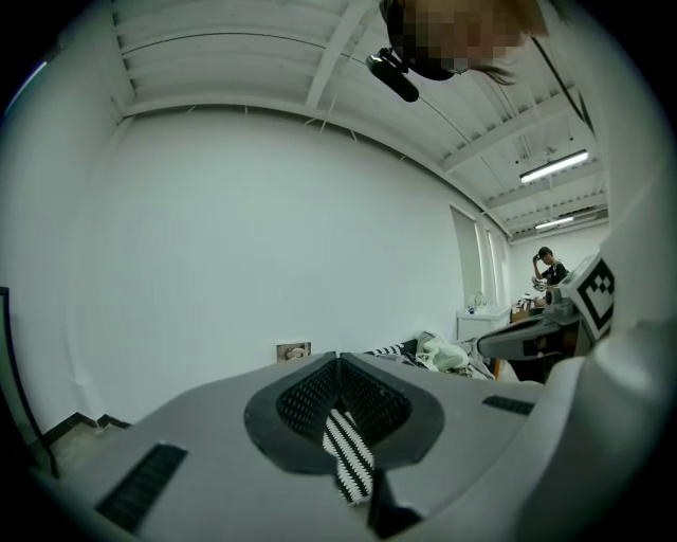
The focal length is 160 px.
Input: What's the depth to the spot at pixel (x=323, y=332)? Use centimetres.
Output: Roughly 102.2 cm.
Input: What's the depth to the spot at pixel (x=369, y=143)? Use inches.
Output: Estimated at 60.4 in.
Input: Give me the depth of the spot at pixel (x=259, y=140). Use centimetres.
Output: Roughly 101.4 cm.
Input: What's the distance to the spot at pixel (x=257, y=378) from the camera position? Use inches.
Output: About 2.5 in.
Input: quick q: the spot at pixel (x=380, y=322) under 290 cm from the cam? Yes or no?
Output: Yes
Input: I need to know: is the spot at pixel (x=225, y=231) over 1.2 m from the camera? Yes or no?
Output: No
